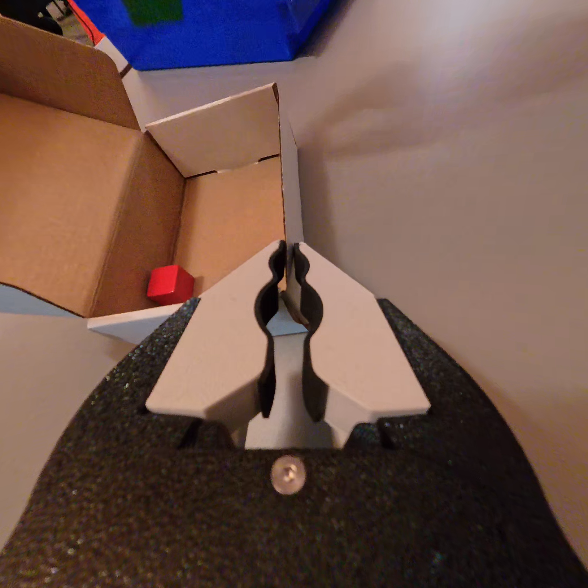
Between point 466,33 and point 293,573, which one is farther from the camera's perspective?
point 466,33

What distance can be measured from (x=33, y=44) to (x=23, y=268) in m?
0.131

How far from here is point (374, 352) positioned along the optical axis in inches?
3.13

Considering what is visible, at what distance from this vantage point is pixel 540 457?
12.0cm

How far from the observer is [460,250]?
0.524ft

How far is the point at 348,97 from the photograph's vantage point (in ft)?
0.776

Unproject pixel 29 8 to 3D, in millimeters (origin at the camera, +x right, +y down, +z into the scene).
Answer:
(-1148, -1245, 1165)

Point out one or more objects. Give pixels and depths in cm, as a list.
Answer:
- blue bin (214, 3): 25.5 cm
- open mailer box (222, 213): 22.1 cm
- pale table (469, 191): 17.1 cm
- red cube (170, 284): 18.2 cm

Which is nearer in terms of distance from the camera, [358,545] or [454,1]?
[358,545]

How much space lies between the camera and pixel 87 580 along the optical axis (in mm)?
42

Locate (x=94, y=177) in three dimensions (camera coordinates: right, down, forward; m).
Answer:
(-0.125, -0.074, 0.176)

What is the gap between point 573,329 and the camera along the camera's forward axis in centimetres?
13.2

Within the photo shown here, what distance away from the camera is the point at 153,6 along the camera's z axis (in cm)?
12.6

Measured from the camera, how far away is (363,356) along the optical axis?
0.258 ft

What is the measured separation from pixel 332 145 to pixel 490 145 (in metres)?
0.105

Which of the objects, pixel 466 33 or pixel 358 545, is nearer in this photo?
pixel 358 545

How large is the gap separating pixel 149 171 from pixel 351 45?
22.8cm

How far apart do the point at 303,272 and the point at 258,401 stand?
0.059 meters
